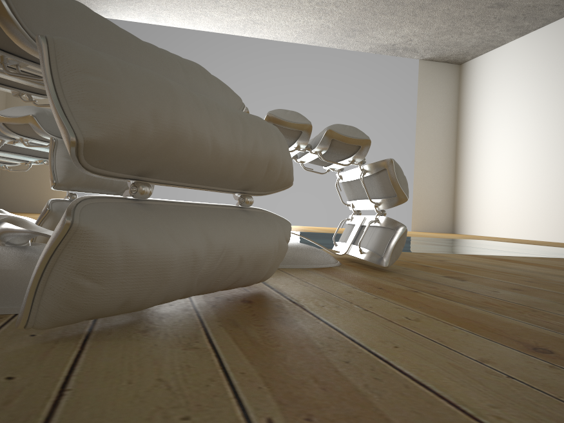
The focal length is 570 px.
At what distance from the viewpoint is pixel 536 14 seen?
19.8 ft

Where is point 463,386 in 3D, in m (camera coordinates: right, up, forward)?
(0.15, -0.15, 0.48)

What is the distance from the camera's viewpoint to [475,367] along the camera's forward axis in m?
0.55

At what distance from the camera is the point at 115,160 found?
60cm

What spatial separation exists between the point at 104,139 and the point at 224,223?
282mm

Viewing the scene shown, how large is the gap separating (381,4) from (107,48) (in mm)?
5837

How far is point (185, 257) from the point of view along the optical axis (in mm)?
685

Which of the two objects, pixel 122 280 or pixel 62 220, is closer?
pixel 62 220

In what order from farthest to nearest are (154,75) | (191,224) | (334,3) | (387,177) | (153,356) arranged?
(334,3)
(387,177)
(191,224)
(154,75)
(153,356)

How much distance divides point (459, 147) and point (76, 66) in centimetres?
804

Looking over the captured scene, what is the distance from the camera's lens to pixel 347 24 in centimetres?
675

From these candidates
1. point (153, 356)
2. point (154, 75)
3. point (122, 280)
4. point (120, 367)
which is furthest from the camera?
point (154, 75)

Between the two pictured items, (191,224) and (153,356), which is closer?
(153,356)

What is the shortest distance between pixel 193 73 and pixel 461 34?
664cm

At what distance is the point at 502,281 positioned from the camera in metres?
1.41

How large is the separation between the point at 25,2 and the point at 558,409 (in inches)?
24.9

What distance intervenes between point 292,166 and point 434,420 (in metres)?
0.66

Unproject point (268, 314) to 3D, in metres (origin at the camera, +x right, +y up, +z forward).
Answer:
(-0.02, -0.14, 0.78)

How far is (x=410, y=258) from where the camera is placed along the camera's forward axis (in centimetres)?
210

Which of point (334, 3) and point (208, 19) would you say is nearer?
point (334, 3)

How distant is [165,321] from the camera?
0.70 m

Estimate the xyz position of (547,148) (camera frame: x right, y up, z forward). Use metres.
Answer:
(2.95, 0.70, 6.25)

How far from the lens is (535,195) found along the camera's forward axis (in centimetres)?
642
